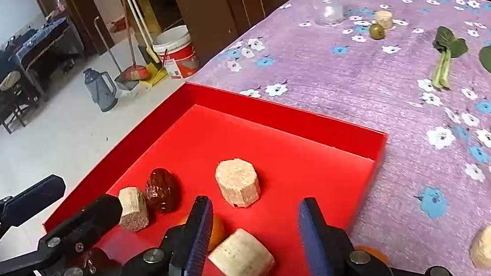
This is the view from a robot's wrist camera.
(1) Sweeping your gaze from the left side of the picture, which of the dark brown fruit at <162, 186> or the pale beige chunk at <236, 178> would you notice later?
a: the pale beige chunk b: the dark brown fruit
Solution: a
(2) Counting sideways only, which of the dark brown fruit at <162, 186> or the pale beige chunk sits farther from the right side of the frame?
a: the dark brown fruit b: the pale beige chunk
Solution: a
